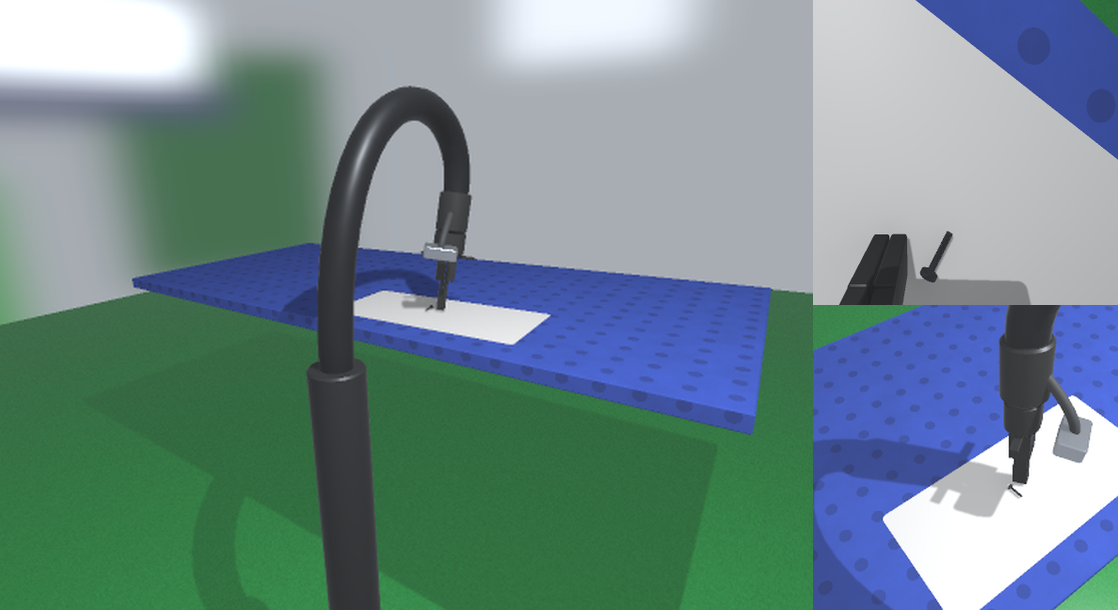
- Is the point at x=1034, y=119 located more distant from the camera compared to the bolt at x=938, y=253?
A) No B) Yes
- B) Yes
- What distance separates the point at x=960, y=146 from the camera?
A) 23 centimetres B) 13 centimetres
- B) 13 centimetres
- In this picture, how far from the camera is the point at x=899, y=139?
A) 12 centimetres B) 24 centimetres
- A) 12 centimetres
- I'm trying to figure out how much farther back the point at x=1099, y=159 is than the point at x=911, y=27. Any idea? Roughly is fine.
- 3 centimetres
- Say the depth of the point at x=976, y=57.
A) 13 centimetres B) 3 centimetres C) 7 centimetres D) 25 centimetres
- A) 13 centimetres
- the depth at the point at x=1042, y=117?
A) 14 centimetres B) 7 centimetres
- A) 14 centimetres
